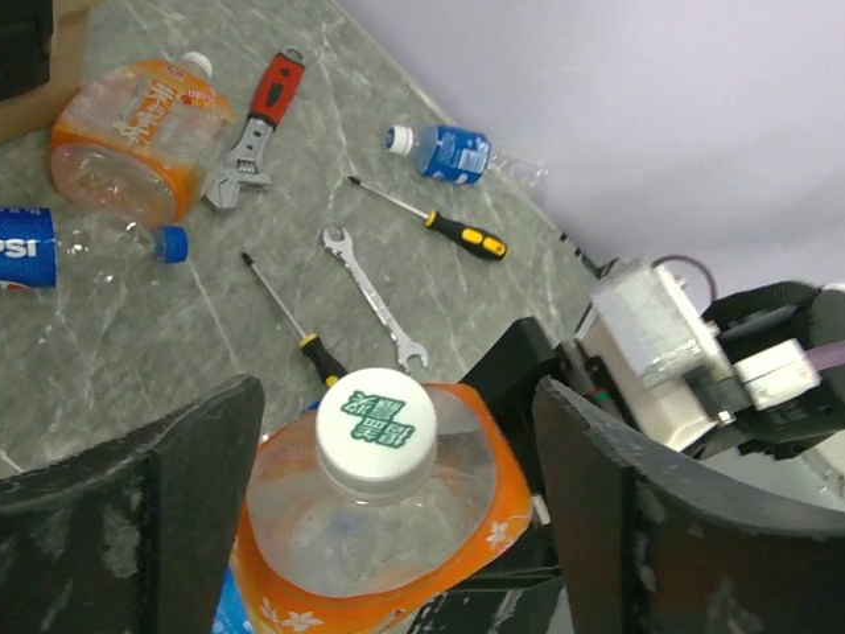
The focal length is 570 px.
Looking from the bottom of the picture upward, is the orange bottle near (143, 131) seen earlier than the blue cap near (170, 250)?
no
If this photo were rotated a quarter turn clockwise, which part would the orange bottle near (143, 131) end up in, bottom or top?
top
